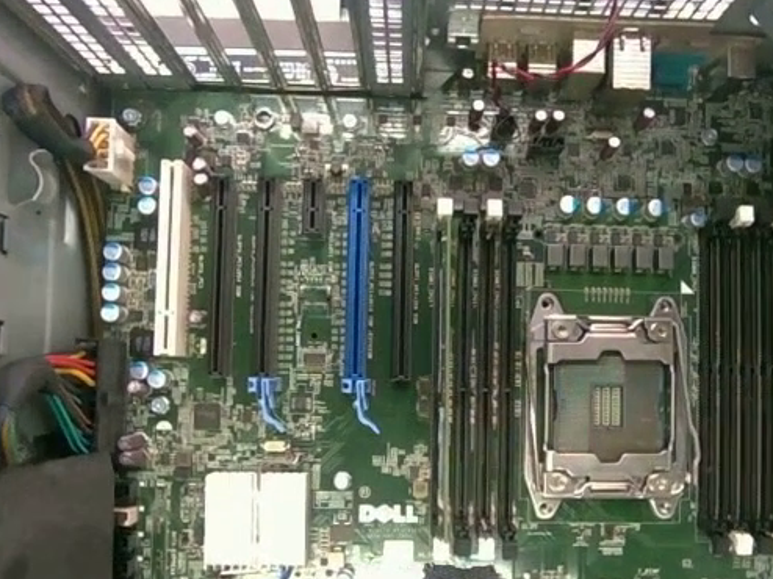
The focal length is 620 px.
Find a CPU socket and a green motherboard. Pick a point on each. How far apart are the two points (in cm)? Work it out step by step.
CPU socket: pixel (612, 434), depth ~ 28.7 cm
Green motherboard: pixel (467, 230), depth ~ 27.9 cm
Offset in the image plane ~ 11.5 cm
Depth offset = 28.7 - 27.9 = 0.8 cm
Distance = sqrt(offset in the image plane**2 + depth offset**2) = sqrt(11.5**2 + 0.8**2) = 11.5 cm
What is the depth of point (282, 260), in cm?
28.6
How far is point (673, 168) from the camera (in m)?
0.296
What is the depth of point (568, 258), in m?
0.287
